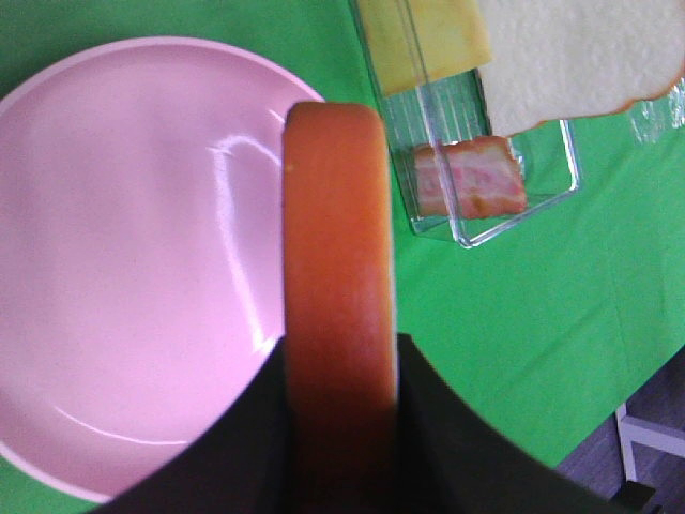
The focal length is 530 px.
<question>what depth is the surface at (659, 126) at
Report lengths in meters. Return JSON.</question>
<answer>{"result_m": 0.556}</answer>
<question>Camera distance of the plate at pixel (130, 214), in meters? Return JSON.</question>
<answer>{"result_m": 0.244}</answer>
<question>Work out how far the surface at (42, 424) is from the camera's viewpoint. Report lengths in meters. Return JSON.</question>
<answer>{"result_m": 0.210}</answer>
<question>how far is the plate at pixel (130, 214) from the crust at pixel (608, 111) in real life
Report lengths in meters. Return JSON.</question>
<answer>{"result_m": 0.293}</answer>
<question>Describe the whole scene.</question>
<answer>A round pink dish sits on a green surface beside a clear plastic holder with what look like sandwich ingredients, including a white slice with a brown edge, a yellow square piece and a pink, streaky piece. An orange-red gripper finger with a dark base reaches up through the middle of the view. A bit of dark floor shows past the edge of the green surface at the lower right.</answer>
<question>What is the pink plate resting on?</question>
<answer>The pink plate is resting on a green surface.</answer>
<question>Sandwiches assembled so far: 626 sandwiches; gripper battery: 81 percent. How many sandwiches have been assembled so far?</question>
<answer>So far, 626 sandwiches have been assembled.</answer>
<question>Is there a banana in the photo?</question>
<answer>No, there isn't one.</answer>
